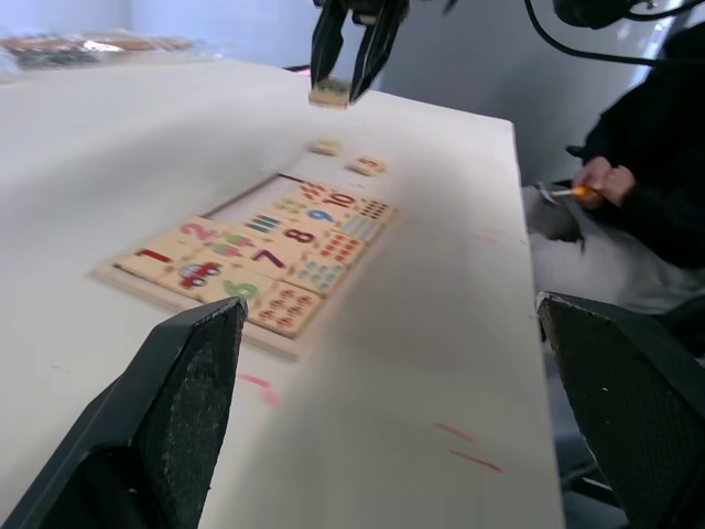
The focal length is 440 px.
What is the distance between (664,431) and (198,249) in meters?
0.244

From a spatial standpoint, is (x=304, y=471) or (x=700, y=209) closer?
(x=304, y=471)

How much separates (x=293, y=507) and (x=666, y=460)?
0.119m

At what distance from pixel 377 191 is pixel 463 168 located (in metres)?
0.150

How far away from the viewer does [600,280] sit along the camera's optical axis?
896 mm

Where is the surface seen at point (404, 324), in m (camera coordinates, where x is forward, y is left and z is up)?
(0.242, -0.030, -0.032)

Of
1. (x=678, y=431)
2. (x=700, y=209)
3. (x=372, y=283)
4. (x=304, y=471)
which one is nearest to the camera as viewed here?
(x=678, y=431)

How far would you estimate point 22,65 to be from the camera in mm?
530

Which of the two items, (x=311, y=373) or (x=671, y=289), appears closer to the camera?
(x=311, y=373)

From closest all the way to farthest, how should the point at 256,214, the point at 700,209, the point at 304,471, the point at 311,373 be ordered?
1. the point at 304,471
2. the point at 311,373
3. the point at 256,214
4. the point at 700,209

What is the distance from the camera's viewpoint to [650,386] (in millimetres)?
66

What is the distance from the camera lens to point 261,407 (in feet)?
0.585

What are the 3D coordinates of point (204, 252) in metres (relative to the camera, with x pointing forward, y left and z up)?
(0.259, 0.088, 0.008)

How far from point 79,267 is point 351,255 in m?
0.157

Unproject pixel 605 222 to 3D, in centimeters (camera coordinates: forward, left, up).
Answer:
(96.4, -57.0, 9.9)

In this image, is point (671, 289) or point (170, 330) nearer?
point (170, 330)

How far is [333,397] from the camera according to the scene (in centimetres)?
19.0

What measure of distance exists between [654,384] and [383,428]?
0.129m

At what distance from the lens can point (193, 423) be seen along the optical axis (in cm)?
7.2

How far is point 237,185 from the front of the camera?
35.3 cm

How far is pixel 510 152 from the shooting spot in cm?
58.7

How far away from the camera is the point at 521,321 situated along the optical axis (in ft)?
0.865

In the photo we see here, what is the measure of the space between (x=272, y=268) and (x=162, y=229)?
81 mm
